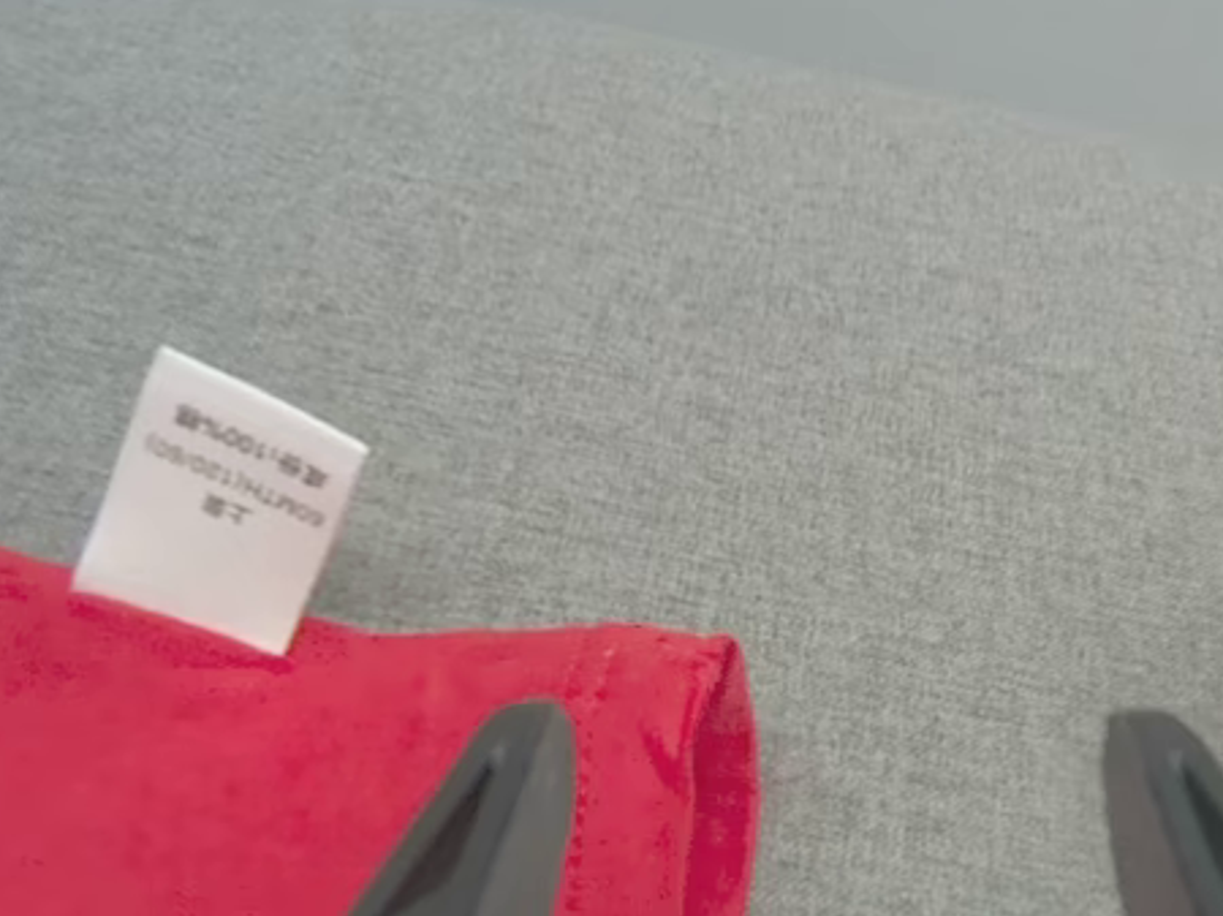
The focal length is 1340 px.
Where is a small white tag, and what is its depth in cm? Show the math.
Pixel: (232, 479)
Edges: (116, 466), (333, 546)
Apparent size = √((333 - 116)² + (546 - 466)²) = 231 px
Actual size ≈ 2.6 cm
Distance = focal length · actual size / apparent size = 1340 · 2.6 / 231 = 15.1 cm
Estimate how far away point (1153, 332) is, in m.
0.251
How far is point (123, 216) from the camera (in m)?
0.219
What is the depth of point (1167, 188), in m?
0.292
